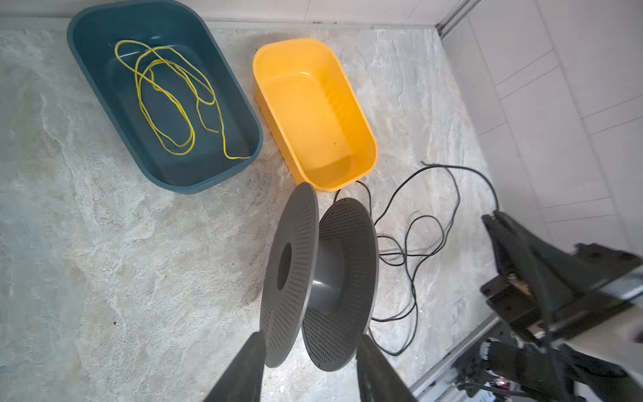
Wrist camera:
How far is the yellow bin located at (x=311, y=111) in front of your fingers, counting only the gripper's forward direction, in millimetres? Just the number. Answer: 417
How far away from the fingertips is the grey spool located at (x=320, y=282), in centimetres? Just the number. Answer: 14.8
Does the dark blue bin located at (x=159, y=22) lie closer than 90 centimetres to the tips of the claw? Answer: Yep
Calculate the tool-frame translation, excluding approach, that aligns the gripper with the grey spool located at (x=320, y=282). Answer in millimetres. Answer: right 13 / down 81
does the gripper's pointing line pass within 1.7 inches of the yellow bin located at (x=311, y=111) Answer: Nope
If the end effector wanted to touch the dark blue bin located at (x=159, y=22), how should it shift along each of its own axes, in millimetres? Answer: left 212 / up 174 / forward 347
